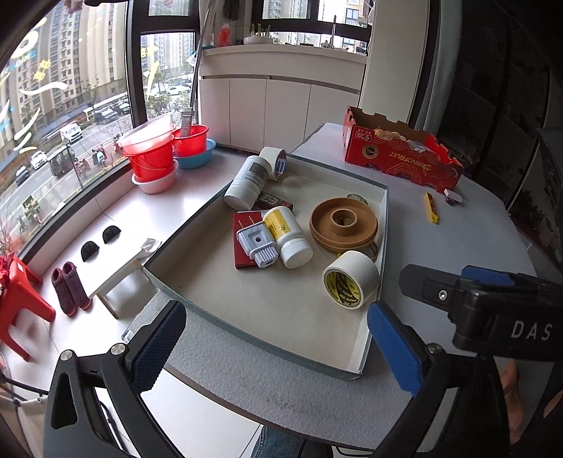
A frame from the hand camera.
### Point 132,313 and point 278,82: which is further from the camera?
Point 278,82

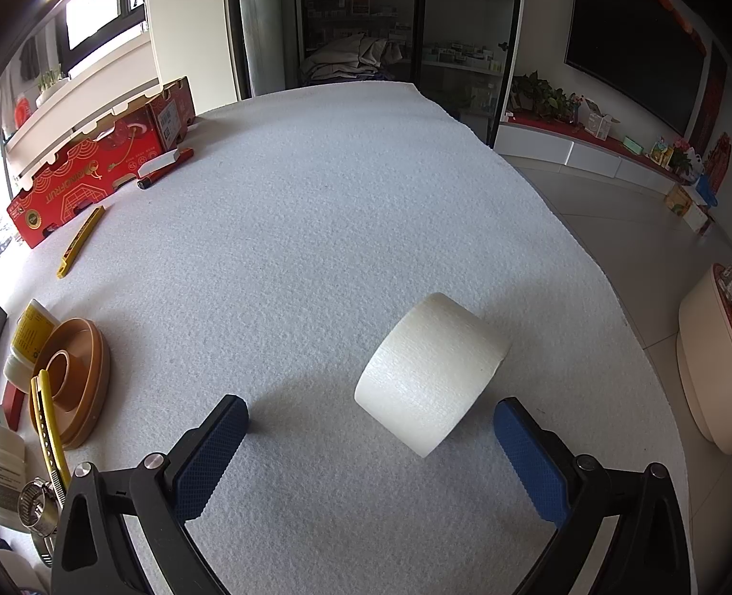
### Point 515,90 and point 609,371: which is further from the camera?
Point 515,90

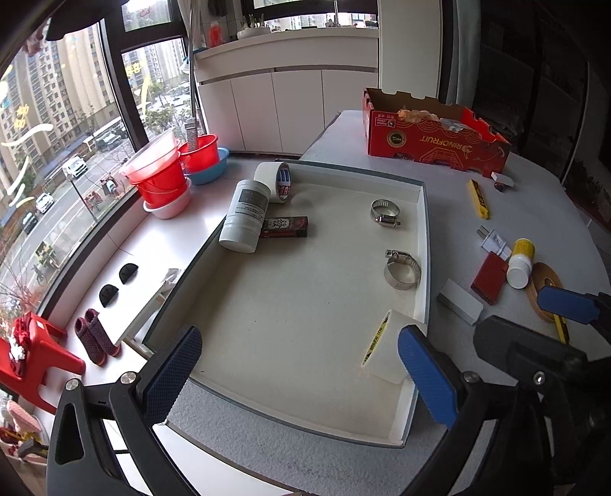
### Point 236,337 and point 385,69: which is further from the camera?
Point 385,69

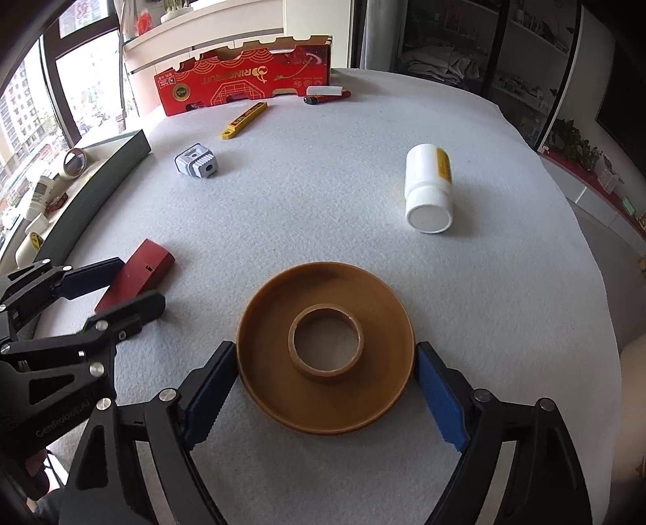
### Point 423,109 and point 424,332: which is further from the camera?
Point 423,109

